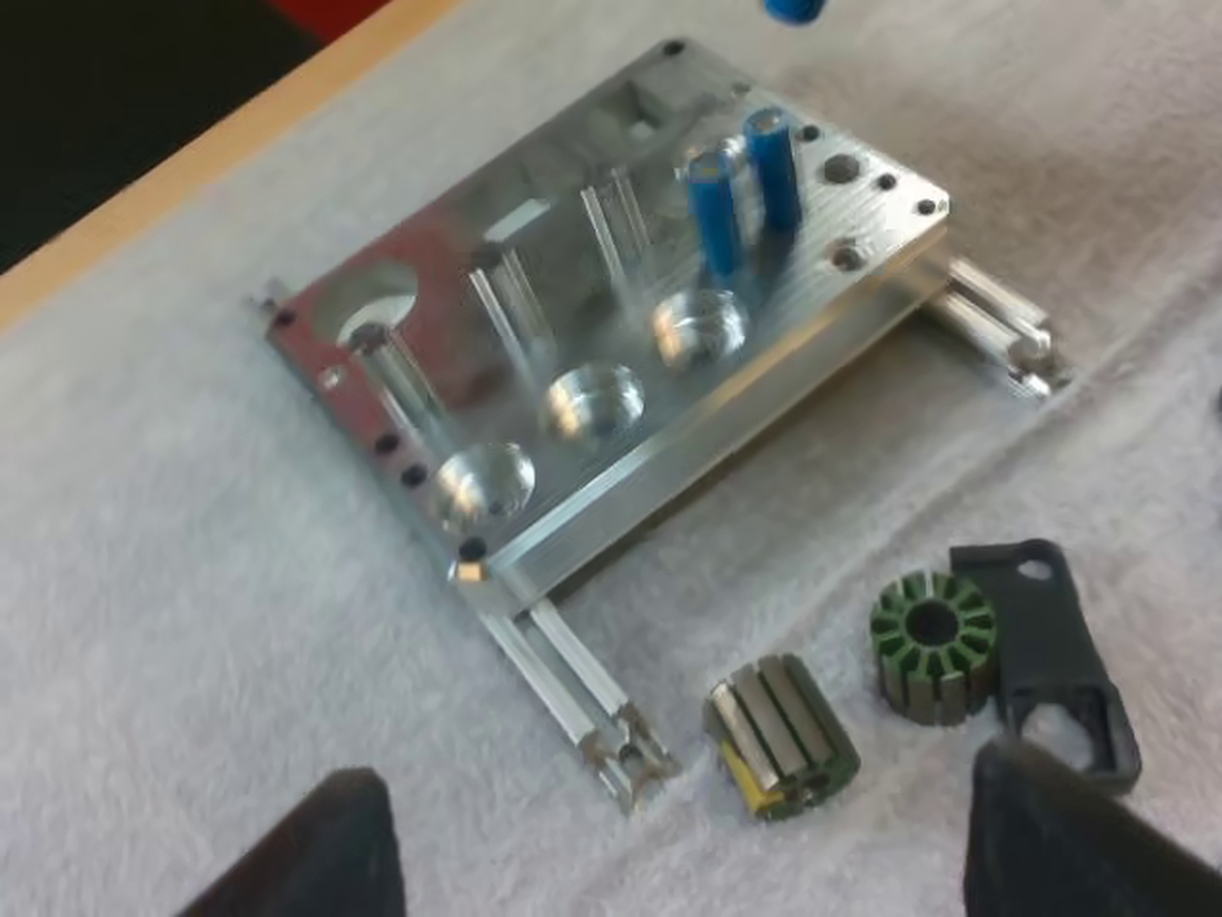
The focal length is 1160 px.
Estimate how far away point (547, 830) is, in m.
0.400
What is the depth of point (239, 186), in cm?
64.1
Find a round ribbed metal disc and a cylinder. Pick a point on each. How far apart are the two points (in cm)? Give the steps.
Round ribbed metal disc: pixel (930, 619), depth ≈ 37.8 cm
Cylinder: pixel (770, 134), depth ≈ 42.2 cm
Offset across the image ≈ 17.7 cm
Depth offset = 42.2 − 37.8 = 4.4 cm
Distance = √(offset across the image² + depth offset²) = √(17.7² + 4.4²) = 18.2 cm
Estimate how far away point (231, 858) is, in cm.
42.2
